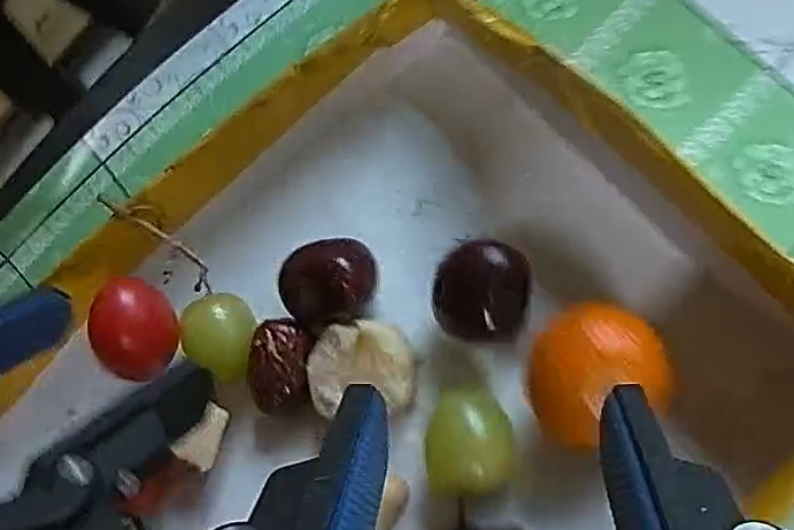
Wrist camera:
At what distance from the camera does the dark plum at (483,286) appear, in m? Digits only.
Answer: 0.189
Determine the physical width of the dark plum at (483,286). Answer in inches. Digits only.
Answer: 1.1
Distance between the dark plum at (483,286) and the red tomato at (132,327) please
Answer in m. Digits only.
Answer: 0.099
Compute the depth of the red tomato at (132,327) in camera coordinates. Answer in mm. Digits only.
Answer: 180
